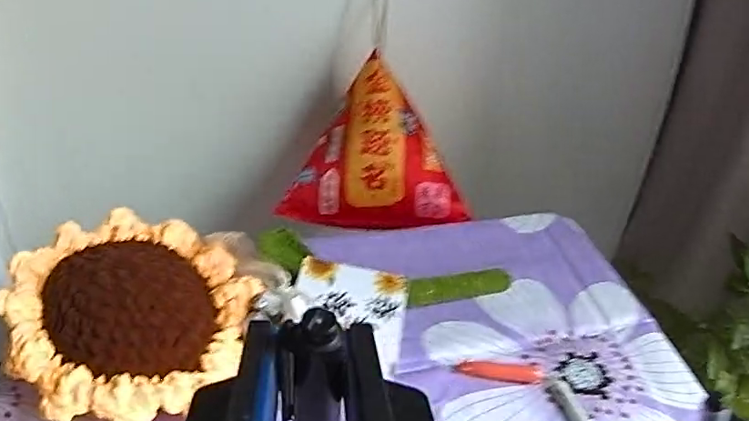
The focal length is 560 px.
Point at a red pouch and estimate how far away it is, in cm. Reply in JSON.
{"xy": [371, 174], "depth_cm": 60.0}
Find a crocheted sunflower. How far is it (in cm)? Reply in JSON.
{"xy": [124, 317], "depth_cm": 35.8}
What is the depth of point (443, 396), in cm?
40.0
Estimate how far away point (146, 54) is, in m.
0.611
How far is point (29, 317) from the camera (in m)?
0.371
